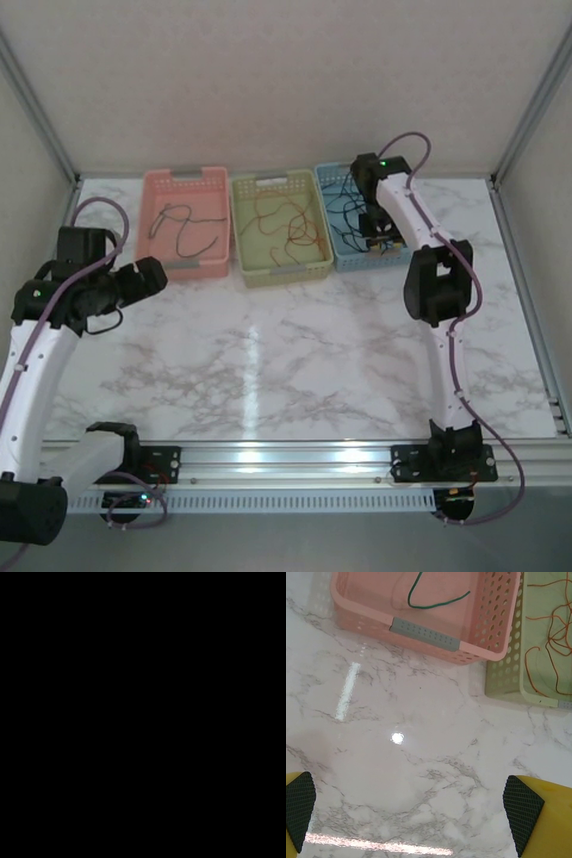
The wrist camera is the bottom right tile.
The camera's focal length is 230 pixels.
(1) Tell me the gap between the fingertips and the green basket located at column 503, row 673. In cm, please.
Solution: 27.7 centimeters
